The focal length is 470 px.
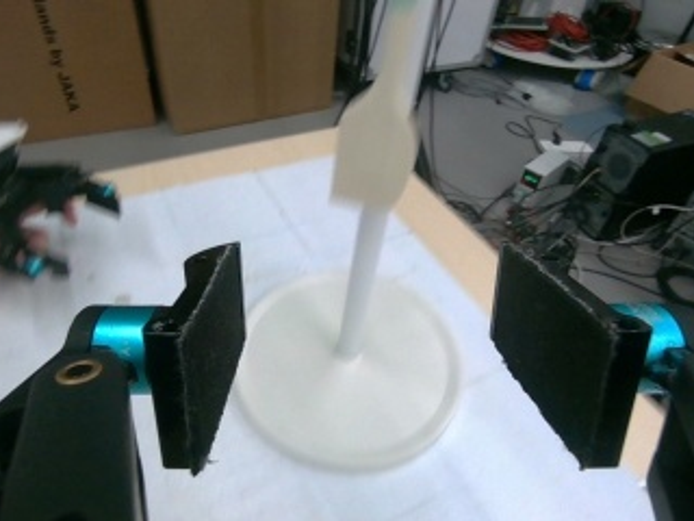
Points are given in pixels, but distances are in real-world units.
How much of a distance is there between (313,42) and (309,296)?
5.785 ft

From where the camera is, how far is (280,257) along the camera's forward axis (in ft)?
1.737

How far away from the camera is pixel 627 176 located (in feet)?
4.848

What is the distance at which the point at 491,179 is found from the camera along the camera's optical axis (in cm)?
188.0

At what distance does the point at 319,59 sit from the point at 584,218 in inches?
48.47

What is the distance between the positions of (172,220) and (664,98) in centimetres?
240.9

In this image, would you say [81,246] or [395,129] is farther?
[81,246]

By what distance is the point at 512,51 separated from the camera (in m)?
2.540

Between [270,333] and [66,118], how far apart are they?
1.761 m

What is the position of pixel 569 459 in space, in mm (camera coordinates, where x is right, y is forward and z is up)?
(179, 389, -161)

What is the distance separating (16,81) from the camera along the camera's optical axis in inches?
62.18

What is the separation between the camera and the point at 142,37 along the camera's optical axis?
176.5 centimetres

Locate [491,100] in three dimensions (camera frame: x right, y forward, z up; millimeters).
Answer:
(715, 2391, 796)

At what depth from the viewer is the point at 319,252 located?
54.2 cm

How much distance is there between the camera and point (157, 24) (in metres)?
1.608

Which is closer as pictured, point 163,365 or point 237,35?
point 163,365

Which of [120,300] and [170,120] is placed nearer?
[120,300]

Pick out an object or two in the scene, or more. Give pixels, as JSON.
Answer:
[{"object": "spatula blade", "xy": [378, 148]}]
